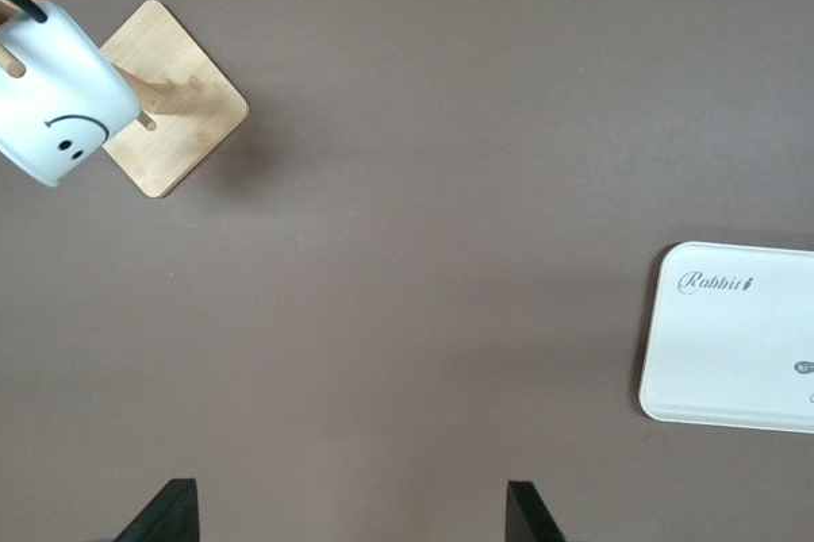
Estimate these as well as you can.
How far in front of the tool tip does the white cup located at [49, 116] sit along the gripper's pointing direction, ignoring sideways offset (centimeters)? 17.3 cm
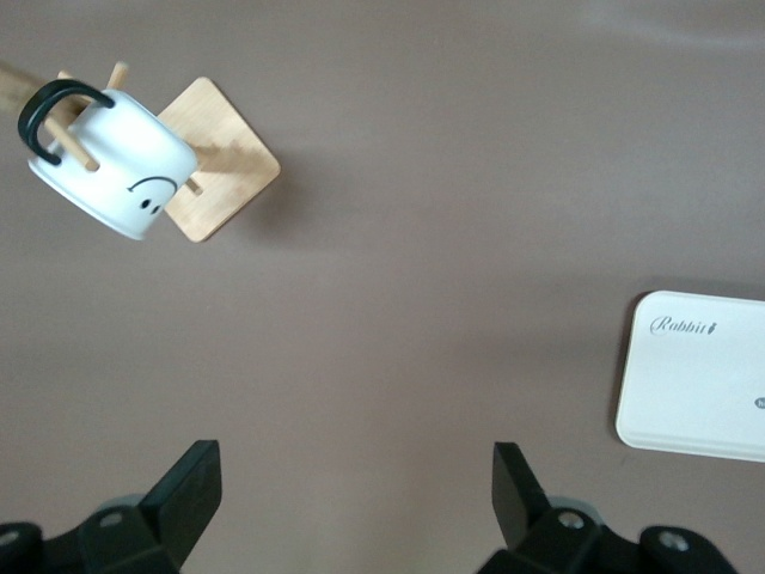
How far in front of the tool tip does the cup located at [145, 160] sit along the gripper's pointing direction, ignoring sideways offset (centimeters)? 19.1 cm
